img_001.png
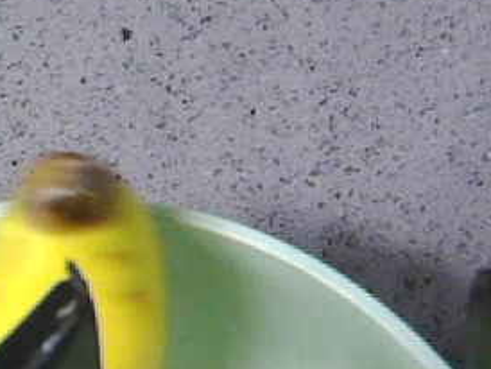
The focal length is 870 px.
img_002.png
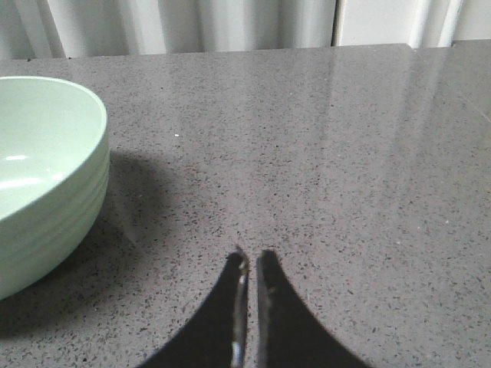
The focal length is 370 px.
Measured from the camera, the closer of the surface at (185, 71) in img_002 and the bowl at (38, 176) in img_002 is the bowl at (38, 176) in img_002.
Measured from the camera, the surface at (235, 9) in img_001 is 30 cm away.
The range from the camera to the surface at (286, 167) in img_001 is 28 cm.
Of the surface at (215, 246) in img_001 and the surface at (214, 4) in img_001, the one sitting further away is the surface at (214, 4) in img_001.
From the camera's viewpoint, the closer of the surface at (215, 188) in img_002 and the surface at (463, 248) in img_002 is the surface at (463, 248) in img_002.
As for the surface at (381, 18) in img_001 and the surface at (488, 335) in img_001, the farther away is the surface at (381, 18) in img_001.
